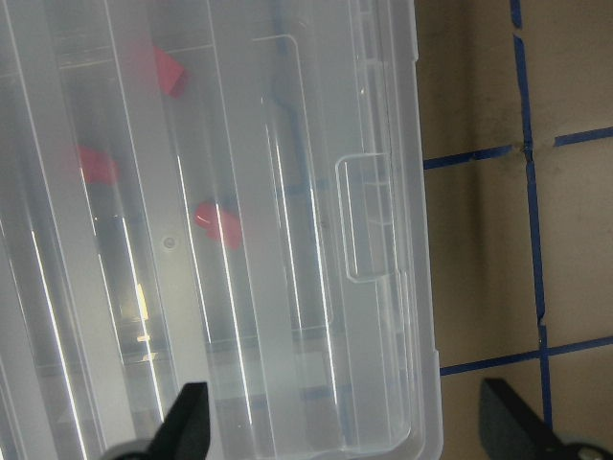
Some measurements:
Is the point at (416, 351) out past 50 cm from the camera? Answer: Nope.
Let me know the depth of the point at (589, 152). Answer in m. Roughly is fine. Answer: 0.48 m.
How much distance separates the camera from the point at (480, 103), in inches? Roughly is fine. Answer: 18 in.
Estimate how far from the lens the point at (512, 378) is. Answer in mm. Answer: 521 mm.
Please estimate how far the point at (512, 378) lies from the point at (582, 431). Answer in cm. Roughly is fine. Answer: 12 cm.
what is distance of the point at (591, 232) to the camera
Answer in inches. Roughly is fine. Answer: 19 in.
